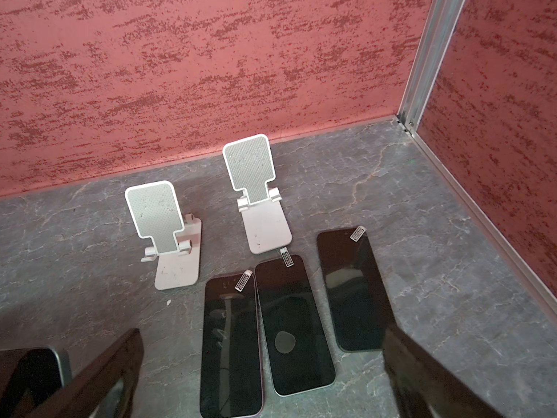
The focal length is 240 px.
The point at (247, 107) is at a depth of 0.48 m.
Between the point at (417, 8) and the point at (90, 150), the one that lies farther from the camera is the point at (90, 150).
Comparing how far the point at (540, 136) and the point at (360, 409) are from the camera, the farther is the point at (540, 136).
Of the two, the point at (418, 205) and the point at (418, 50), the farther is the point at (418, 50).
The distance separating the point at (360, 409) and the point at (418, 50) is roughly 0.53 m.
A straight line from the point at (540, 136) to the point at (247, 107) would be 0.43 m long.
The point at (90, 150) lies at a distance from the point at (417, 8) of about 0.65 m.
